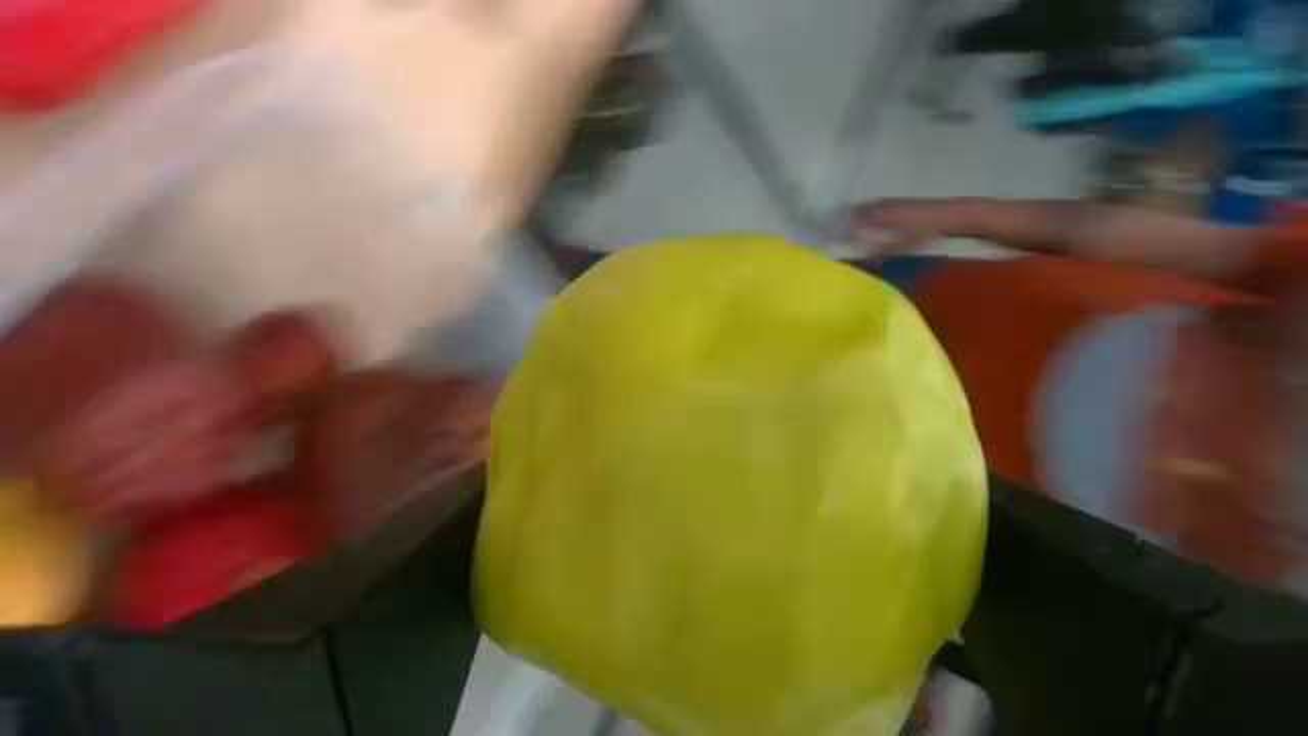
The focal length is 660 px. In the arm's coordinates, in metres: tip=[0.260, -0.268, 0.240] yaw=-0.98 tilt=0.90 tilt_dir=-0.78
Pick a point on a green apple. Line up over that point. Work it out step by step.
Green apple: at (730, 481)
Spot straight below the gripper: (250, 360)
Offset right in the image ≈ -0.025 m, after correcting for the viewing angle (in raw pixels, the point is right of the landing spot)
Offset up in the image ≈ 0.013 m, after correcting for the viewing angle (in raw pixels, the point is below the landing spot)
Image right, in the arm's axes = (cos(yaw), sin(yaw)) = (cos(-0.98), sin(-0.98)) = (0.557, -0.830)
Image up, in the arm's axes = (-sin(yaw), cos(yaw)) = (0.830, 0.557)
Move = offset right * image right + offset up * image up = -0.025 * (0.557, -0.830) + 0.013 * (0.830, 0.557) = (-0.003, 0.028) m
Target = tip + move = (0.260, -0.268) + (-0.003, 0.028) = (0.257, -0.240) m
Distance to move = sqrt((-0.003)^2 + 0.028^2) = 0.028 m
Lined up before moving (within 0.02 m)? 0.028 >= 0.02, so no
